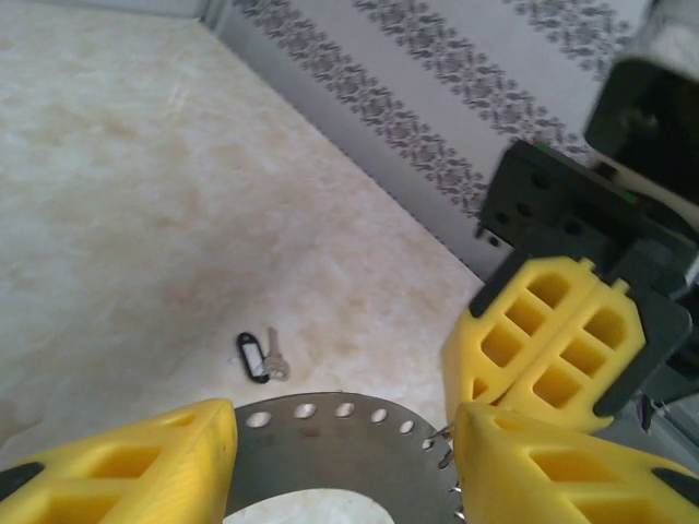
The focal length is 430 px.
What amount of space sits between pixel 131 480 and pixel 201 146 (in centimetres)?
50.3

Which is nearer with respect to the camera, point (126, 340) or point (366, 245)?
point (126, 340)

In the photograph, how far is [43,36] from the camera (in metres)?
0.48

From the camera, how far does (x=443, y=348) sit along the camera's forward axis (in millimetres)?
147

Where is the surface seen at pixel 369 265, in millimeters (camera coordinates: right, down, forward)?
(35, 0, 547)

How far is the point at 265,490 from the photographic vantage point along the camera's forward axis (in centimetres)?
10.4

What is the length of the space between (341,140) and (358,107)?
0.211ft

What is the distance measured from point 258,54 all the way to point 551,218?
0.78 meters

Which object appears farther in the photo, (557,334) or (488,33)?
(488,33)

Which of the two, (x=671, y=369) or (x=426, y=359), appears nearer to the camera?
(x=671, y=369)

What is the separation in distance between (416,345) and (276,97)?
1.555 feet

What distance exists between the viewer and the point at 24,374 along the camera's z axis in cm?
26.3

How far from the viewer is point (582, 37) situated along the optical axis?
57.2 cm

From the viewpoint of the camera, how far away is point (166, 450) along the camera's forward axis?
70mm

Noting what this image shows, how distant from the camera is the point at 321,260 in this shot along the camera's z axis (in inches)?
19.73

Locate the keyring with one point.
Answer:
(252, 358)

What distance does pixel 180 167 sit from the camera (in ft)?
1.54

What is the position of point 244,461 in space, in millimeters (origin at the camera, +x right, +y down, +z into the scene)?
(-23, 45, 99)
